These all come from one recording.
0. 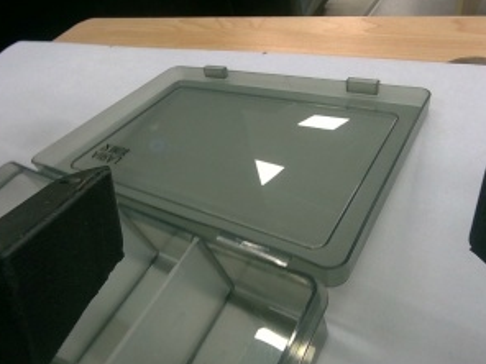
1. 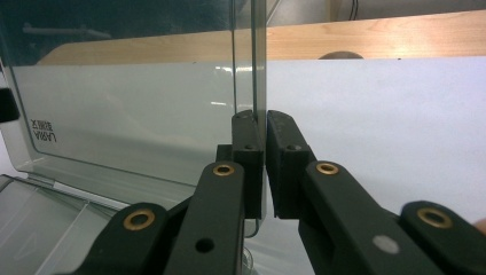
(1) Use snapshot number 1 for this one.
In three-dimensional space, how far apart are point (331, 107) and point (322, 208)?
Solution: 146 millimeters
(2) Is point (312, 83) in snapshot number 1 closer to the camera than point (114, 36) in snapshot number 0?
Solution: yes
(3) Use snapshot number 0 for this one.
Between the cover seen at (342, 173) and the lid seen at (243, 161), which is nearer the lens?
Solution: the cover
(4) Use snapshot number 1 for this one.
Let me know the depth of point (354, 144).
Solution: 167 millimeters
